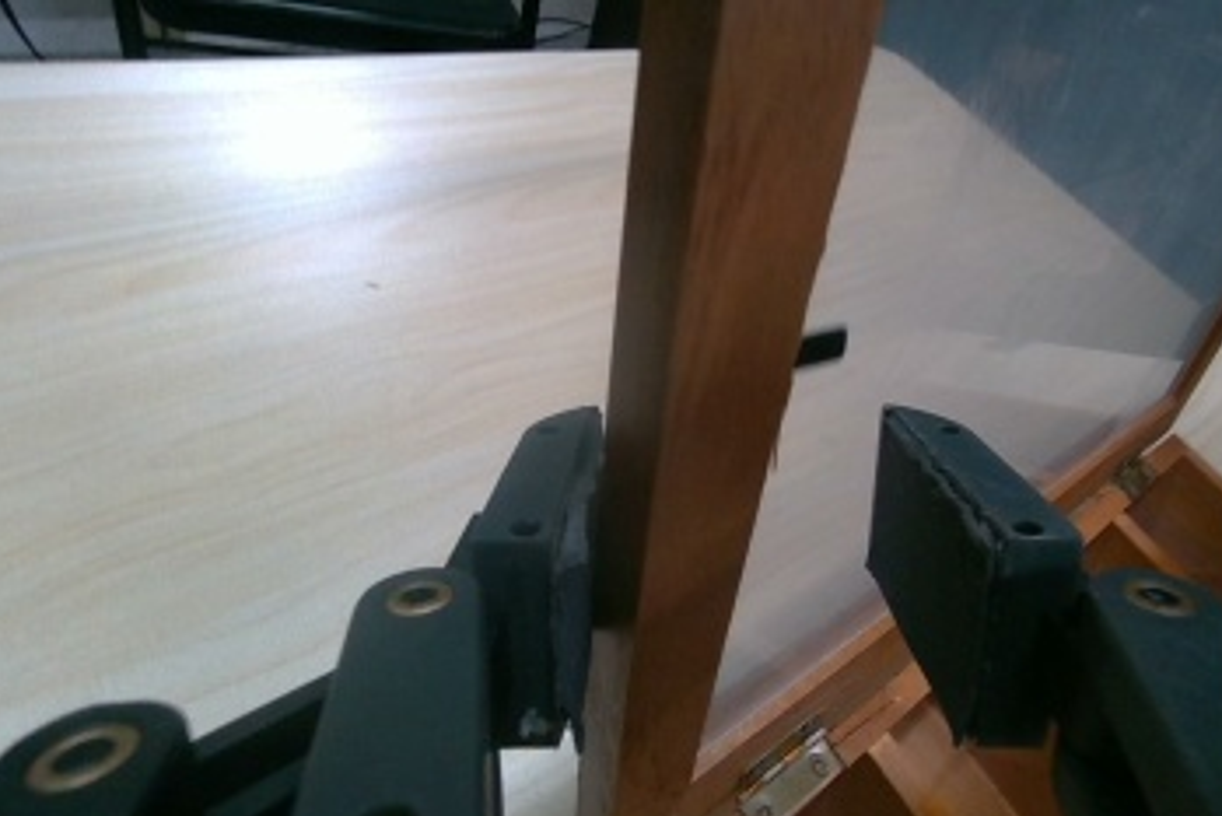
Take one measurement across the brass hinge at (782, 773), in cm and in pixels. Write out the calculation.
Physical size ≈ 1.2 cm
Edges: (765, 757), (810, 801)
Size in the image = √((810 − 765)² + (801 − 757)²) = 63 px
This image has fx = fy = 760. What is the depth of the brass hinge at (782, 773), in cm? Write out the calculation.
Distance = focal length × physical size / size in the image = 760 × 1.2 / 63 = 14.5 cm
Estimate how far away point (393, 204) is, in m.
0.284
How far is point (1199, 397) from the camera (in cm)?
41.2
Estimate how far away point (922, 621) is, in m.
0.080
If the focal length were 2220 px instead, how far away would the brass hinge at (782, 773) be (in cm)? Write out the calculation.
Distance = focal length × physical size / size in the image = 2220 × 1.2 / 63 = 42.3 cm
